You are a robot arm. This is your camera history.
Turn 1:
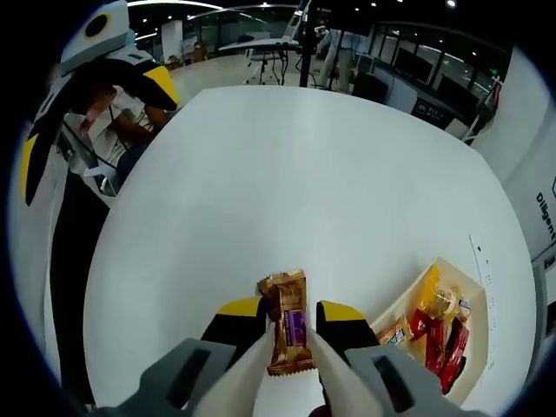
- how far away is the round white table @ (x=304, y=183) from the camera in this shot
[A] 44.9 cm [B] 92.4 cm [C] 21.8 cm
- C
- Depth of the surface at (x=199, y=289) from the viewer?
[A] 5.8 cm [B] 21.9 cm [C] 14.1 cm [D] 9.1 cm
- C
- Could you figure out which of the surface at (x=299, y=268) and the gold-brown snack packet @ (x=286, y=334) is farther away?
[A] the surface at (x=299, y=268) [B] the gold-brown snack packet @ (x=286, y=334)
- A
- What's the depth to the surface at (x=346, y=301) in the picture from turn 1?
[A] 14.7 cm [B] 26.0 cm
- A
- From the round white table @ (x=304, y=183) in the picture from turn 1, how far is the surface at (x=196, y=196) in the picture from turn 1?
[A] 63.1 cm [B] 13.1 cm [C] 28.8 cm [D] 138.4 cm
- B
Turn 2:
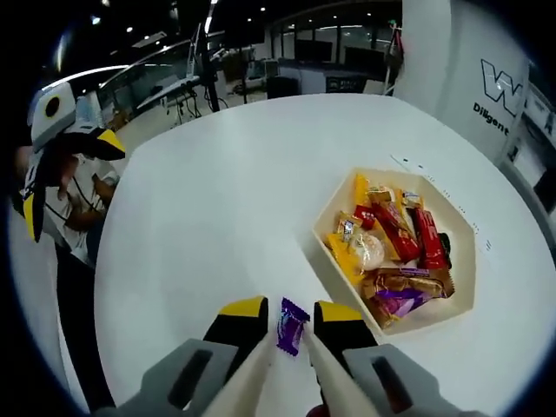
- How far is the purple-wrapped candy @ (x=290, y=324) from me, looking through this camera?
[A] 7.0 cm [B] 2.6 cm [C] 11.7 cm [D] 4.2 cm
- C
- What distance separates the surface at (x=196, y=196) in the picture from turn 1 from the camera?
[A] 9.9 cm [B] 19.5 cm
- B
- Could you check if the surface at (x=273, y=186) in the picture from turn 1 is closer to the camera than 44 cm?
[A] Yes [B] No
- A
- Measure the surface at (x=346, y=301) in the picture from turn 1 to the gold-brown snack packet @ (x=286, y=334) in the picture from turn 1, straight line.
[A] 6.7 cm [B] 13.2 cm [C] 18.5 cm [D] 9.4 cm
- A
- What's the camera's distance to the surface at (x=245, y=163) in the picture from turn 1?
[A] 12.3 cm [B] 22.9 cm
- B
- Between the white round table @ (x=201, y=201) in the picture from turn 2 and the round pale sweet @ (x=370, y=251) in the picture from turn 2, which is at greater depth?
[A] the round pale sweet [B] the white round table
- B
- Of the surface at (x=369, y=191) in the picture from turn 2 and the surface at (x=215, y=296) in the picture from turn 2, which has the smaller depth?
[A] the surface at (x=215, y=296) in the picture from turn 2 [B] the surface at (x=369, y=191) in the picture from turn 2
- A
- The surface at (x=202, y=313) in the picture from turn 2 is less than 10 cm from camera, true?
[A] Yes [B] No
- B
